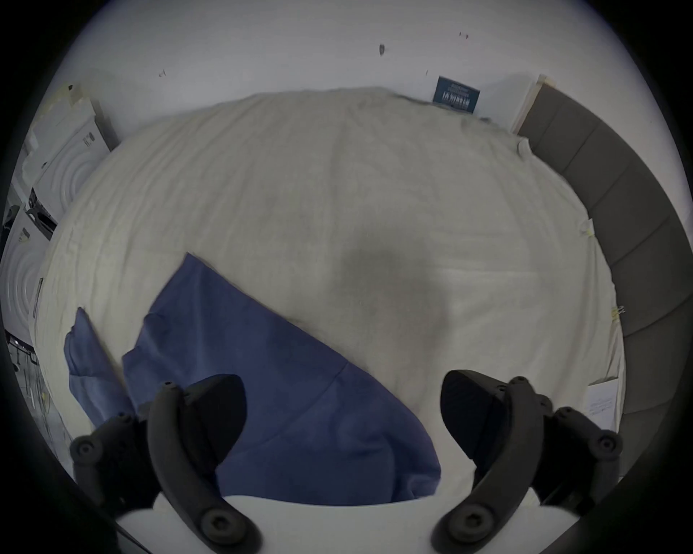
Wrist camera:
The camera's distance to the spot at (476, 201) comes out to 0.249 m.
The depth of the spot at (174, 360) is 0.143 m.
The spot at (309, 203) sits 0.229 m from the camera.
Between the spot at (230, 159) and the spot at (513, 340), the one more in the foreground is the spot at (513, 340).
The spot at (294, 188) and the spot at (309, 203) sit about 0.036 m from each other.
